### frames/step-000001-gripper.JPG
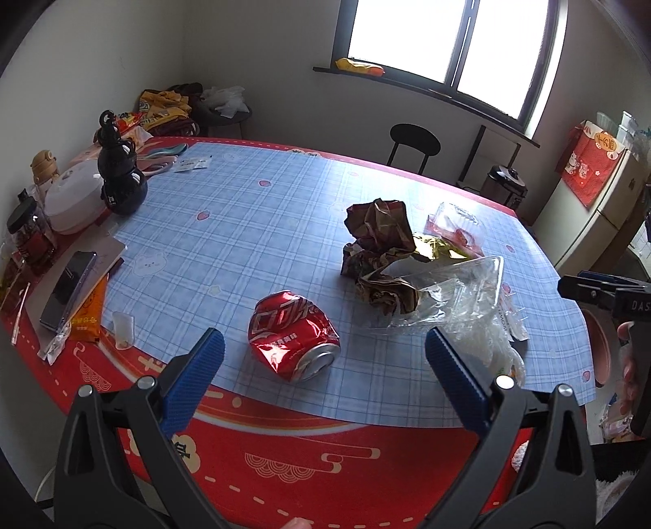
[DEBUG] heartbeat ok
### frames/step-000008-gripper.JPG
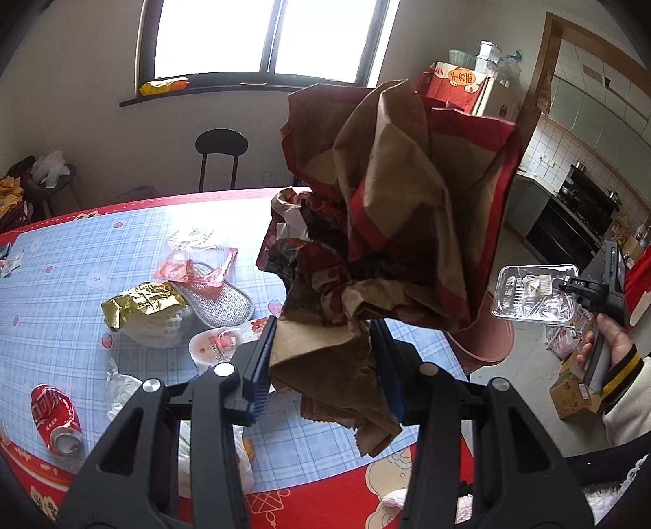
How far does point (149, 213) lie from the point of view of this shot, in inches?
19.3 inches

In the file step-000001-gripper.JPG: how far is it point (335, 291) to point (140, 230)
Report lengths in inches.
14.9 inches

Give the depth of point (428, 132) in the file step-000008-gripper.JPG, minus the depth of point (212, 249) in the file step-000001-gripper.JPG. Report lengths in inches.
-12.0 inches

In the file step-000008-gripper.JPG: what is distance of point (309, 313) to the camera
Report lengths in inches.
3.9 inches

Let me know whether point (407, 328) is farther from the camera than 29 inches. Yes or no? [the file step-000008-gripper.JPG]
No

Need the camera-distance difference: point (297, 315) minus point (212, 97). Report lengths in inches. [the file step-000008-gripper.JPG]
-34.2 inches

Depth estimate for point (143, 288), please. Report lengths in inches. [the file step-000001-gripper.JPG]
12.0 inches

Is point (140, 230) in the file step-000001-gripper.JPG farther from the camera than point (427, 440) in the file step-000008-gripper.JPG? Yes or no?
Yes

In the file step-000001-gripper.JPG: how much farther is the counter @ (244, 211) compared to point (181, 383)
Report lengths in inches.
14.9 inches

